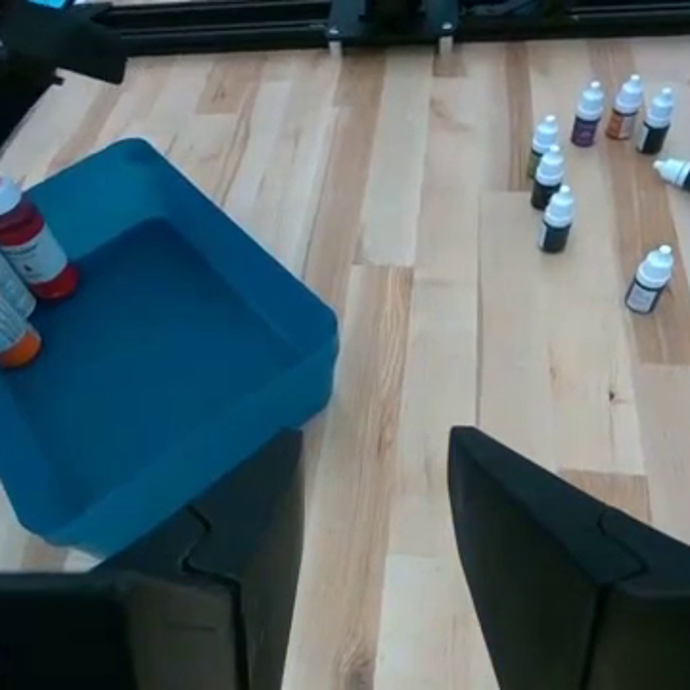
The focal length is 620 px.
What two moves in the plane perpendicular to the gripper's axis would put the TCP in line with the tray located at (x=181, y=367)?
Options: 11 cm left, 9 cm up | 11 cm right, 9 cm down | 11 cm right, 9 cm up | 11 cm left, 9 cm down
11 cm left, 9 cm down
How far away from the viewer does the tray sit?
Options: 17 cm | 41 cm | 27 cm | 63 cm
41 cm
